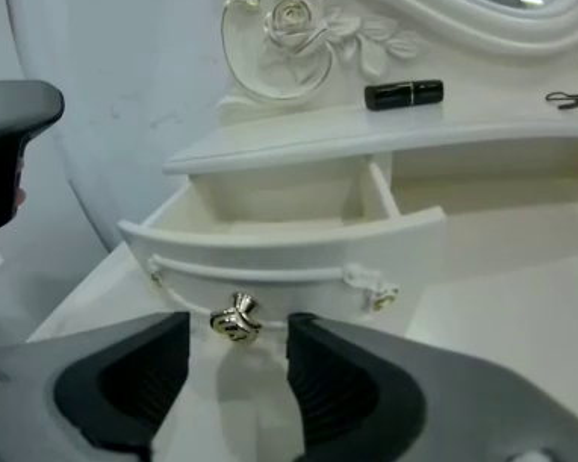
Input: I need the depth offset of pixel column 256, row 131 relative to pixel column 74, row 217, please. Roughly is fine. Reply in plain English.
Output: -9 in, approximately.
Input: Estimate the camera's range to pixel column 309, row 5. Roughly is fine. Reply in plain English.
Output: The depth is 6 in.
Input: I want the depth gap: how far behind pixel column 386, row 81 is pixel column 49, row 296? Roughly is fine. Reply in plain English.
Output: About 6 in.
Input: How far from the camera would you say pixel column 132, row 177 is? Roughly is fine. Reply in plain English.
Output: Somewhere near 15 in.
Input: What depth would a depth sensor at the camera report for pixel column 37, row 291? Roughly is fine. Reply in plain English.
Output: Roughly 13 in.
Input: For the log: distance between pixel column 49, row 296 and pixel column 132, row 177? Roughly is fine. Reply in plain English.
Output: Just about 15 in.
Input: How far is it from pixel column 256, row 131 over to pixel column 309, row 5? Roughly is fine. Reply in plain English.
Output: Estimated: 5 in.
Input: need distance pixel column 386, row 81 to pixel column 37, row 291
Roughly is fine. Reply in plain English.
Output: The distance is about 31 in.
